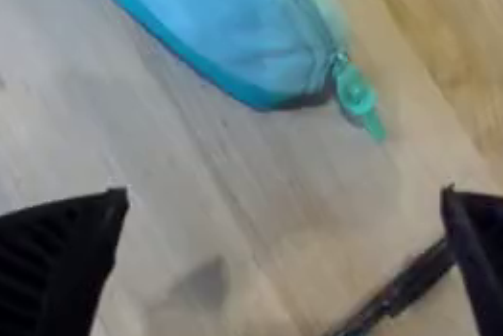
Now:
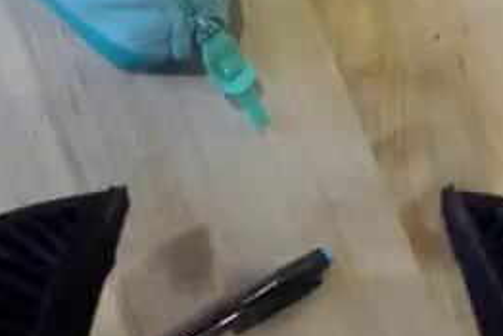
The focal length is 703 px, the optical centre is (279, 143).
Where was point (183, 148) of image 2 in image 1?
[318, 168]
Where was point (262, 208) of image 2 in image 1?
[392, 207]
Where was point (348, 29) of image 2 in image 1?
[436, 49]
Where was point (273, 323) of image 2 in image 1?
[420, 303]
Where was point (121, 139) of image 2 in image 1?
[265, 167]
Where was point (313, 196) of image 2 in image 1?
[433, 191]
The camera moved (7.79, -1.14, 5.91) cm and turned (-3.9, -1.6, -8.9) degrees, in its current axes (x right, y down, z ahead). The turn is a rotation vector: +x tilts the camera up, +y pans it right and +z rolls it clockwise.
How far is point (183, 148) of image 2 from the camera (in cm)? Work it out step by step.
Same point in image 1: (318, 168)
Lens distortion: small
With the camera's turn undone = (318, 168) rotated by (3.9, 1.6, 8.9) degrees = (337, 128)
Parallax in x = 337 - 183 = 154 px
Pixels from centre = 337 - 279 = 58 px
Depth = (focal length * move right - pixels from centre * move ahead) / parallax = (703 * 7.79 - 58 * 5.91) / 154 = (5476.37 - 342.78) / 154 = 5133.59 / 154 = 33.3 cm
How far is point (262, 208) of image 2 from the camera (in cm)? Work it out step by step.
Same point in image 1: (392, 207)
Lens distortion: small
With the camera's turn undone = (392, 207) rotated by (3.9, 1.6, 8.9) degrees = (404, 178)
Parallax in x = 404 - 262 = 142 px
Pixels from centre = 404 - 279 = 125 px
Depth = (focal length * move right - pixels from centre * move ahead) / parallax = (703 * 7.79 - 125 * 5.91) / 142 = (5476.37 - 738.75) / 142 = 4737.62 / 142 = 33.4 cm
